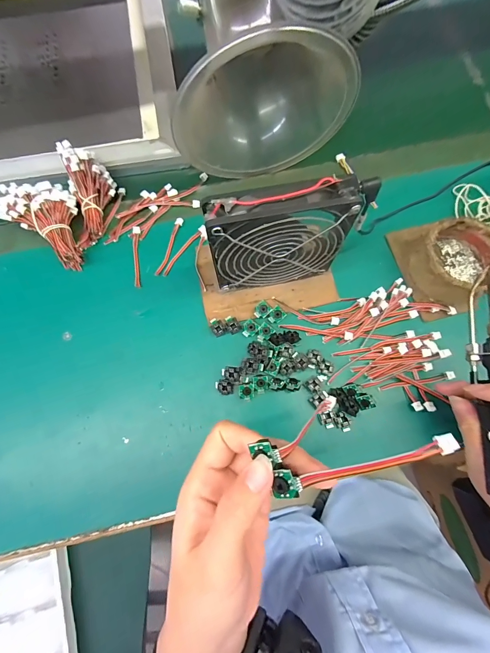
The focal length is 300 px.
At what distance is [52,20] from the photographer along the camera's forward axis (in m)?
0.456

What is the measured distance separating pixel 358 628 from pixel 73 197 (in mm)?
469

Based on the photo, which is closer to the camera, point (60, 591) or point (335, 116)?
point (335, 116)

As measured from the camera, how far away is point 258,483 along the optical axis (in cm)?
14.7

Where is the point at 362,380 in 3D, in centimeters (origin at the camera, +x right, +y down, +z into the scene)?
(11.9, 5.4, 30.4)

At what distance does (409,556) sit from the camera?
0.341 metres

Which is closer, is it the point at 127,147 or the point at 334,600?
the point at 334,600

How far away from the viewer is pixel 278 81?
306 millimetres

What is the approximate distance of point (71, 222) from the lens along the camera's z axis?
0.342 metres

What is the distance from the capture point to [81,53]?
44.3 cm

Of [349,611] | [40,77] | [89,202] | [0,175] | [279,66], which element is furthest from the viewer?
[40,77]

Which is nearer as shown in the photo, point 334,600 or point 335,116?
point 334,600

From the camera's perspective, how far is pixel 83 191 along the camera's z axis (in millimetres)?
342

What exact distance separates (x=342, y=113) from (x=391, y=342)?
236 mm

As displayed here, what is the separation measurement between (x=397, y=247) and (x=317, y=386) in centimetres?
18.6

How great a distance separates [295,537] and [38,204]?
0.487 m

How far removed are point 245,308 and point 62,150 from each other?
0.886 ft

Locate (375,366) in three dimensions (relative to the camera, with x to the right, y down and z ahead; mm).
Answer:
(131, 40, 303)

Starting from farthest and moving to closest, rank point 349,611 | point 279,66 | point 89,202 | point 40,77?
point 40,77
point 89,202
point 279,66
point 349,611

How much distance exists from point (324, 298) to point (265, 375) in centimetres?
10.8

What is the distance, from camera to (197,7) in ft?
0.908

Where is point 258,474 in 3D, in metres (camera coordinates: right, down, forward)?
(0.006, 0.073, 0.148)

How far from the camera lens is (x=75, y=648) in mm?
458
